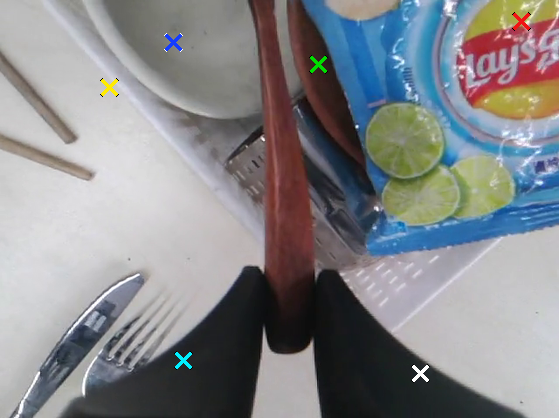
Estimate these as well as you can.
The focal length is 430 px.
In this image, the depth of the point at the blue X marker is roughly twenty-two centimetres.
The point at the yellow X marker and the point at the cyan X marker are nineteen centimetres apart.
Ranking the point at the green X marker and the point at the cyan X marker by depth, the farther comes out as the point at the green X marker.
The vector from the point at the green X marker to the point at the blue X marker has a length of ten centimetres.
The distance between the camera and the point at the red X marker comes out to twelve centimetres.
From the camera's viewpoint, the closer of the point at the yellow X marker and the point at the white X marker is the point at the white X marker.
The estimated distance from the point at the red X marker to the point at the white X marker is ten centimetres.
